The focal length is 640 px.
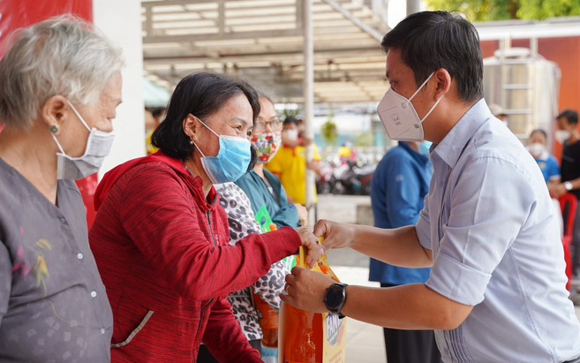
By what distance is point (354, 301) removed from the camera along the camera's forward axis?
1706mm

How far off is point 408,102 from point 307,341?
74 centimetres

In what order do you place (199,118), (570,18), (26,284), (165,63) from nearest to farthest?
(26,284) → (199,118) → (570,18) → (165,63)

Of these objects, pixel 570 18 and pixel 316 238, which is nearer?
pixel 316 238

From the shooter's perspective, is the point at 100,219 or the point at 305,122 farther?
the point at 305,122

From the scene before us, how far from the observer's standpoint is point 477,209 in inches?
60.6

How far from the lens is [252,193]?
297cm

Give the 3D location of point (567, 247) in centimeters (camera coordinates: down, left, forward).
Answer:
(60, -252, 576)

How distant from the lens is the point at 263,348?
2.71 meters

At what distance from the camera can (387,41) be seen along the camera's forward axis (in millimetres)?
1834

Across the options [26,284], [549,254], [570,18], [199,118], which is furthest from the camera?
[570,18]

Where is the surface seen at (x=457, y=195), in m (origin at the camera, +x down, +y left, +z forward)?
(0.04, -0.42, 1.61)

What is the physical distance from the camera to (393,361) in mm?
4120

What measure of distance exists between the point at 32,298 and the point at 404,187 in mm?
2975

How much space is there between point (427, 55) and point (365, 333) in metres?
4.36

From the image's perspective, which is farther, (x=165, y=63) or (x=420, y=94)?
(x=165, y=63)

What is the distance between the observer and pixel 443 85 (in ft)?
5.70

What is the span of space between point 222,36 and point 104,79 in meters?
9.68

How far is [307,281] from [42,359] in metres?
0.72

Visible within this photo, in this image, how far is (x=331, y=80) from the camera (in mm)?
17728

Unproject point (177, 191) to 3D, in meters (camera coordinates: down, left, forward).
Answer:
(0.03, 0.29, 1.67)

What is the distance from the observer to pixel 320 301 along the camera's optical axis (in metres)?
1.72

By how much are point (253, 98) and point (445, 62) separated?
68 centimetres
